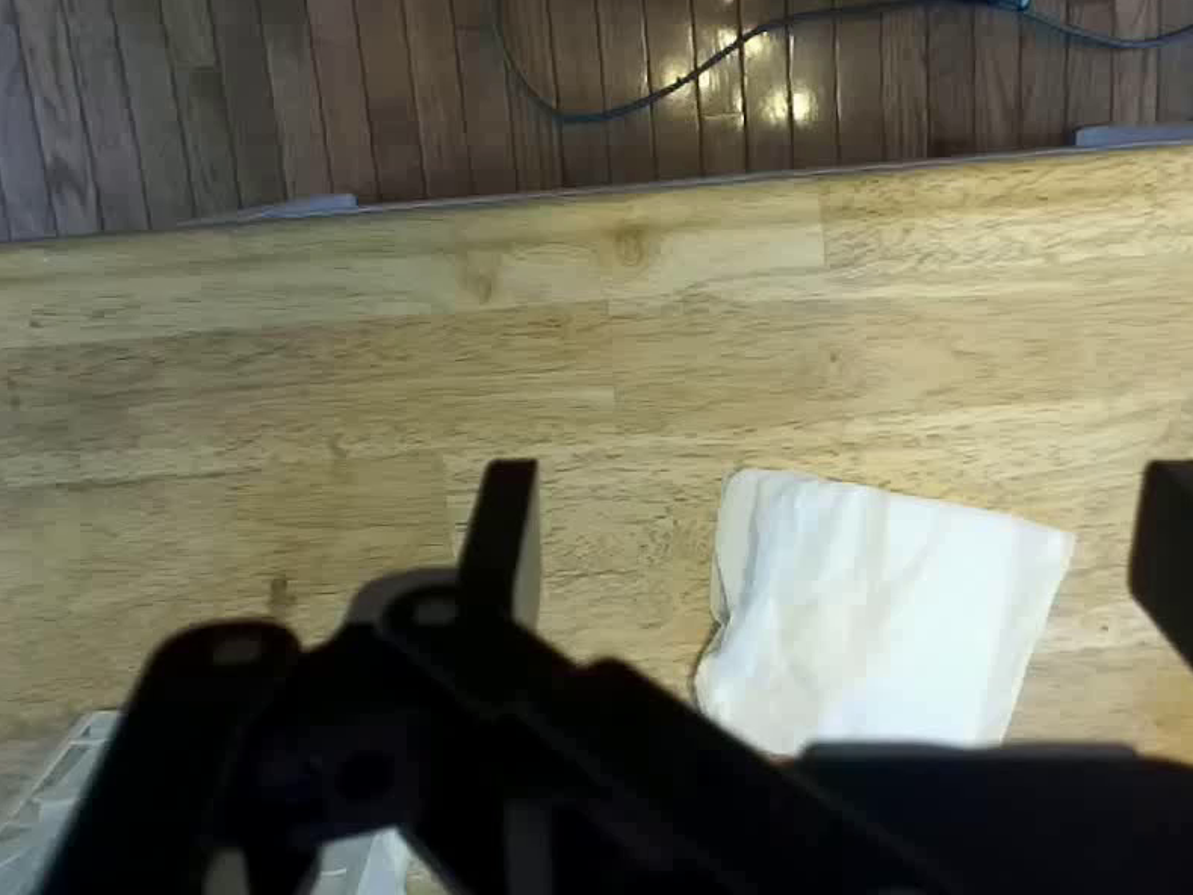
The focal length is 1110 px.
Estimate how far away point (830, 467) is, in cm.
51.8
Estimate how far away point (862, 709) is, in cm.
53.2
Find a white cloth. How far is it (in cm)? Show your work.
Position in the image: (883, 590)
Endpoints: (710, 599), (1027, 659)
Apparent span = sqrt((1027 - 710)**2 + (659 - 599)**2) = 323 px
Actual span ~ 15.7 cm
Distance from the camera = focal length * actual span / apparent span = 1110 * 15.7 / 323 = 54.0 cm
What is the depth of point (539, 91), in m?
1.36
